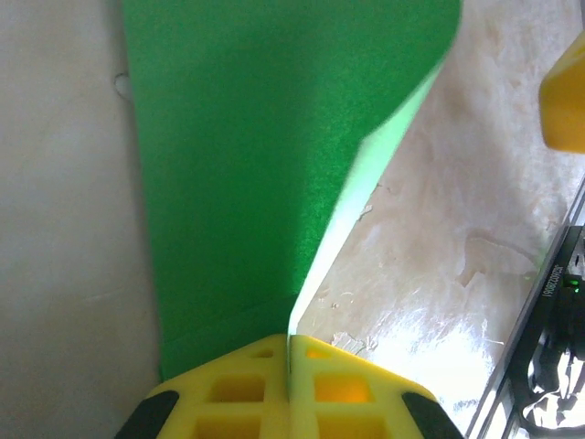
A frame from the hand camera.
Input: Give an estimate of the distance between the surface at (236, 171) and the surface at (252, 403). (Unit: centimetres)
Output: Roughly 5.3 centimetres.
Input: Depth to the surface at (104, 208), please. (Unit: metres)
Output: Estimated at 0.071 metres.
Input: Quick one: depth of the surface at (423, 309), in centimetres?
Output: That's 15.5 centimetres.
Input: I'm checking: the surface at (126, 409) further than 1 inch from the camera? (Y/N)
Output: Y
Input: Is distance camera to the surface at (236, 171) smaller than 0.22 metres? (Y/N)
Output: Y
